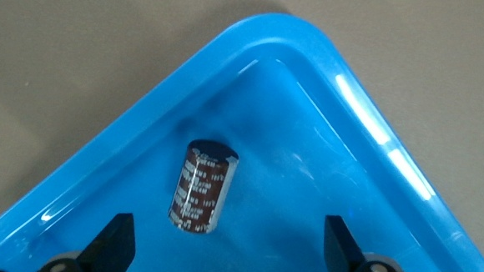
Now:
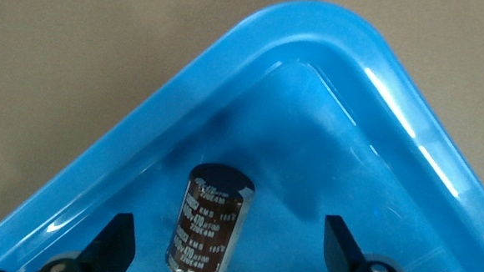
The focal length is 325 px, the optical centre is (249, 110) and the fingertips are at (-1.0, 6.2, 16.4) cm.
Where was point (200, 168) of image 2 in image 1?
[196, 142]
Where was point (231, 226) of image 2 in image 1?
[219, 184]
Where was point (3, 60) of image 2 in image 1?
[37, 57]
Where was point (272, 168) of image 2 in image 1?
[253, 143]
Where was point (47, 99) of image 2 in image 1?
[71, 89]
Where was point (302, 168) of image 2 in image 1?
[277, 144]
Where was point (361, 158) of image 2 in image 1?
[323, 136]
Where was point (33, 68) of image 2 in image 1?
[62, 63]
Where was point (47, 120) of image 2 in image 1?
[71, 106]
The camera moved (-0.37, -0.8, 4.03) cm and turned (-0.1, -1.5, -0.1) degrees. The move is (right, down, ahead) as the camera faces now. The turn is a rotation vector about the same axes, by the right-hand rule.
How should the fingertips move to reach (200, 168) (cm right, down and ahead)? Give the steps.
Same point in image 1: (196, 142)
Lens distortion: small
Corrected for the turn = (196, 142) rotated by (0.1, 1.5, 0.1) degrees = (205, 141)
Parallax in y = 141 - 168 = -27 px
Pixels from centre = 141 - 110 = 31 px
Depth = (focal length · move down - pixels from centre · move ahead) / parallax = (325 · (-0.8) - 31 · 4.03) / (-27) = (-260 - 124.93) / (-27) = -384.93 / (-27) = 14.3 cm
Right of the camera = (x - centre x) · depth / focal length = (200 - 249) · 14.3 / 325 = -2.2 cm
Down from the camera = (y - centre y) · depth / focal length = (168 - 110) · 14.3 / 325 = 2.6 cm
Offset = (right, down, depth) - fingertips = (-2.2, 2.6, 14.3) - (-1.0, 6.2, 16.4) = (-1.2, -3.6, -2.1) cm
If I closed now, would that point be between the fingertips? no
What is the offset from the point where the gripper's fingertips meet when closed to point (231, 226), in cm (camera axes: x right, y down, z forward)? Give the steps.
Same point in image 1: (219, 184)
Lens distortion: small
Corrected for the turn = (219, 184) rotated by (0.1, 1.5, 0.1) degrees = (227, 183)
Parallax in y = 183 - 226 = -43 px
Pixels from centre = 183 - 110 = 73 px
Depth = (focal length · move down - pixels from centre · move ahead) / parallax = (325 · (-0.8) - 73 · 4.03) / (-43) = (-260 - 294.19) / (-43) = -554.19 / (-43) = 12.9 cm
Right of the camera = (x - centre x) · depth / focal length = (231 - 249) · 12.9 / 325 = -0.7 cm
Down from the camera = (y - centre y) · depth / focal length = (226 - 110) · 12.9 / 325 = 4.6 cm
Offset = (right, down, depth) - fingertips = (-0.7, 4.6, 12.9) - (-1.0, 6.2, 16.4) = (0.3, -1.6, -3.5) cm
If I closed now, would that point be between the fingertips? no
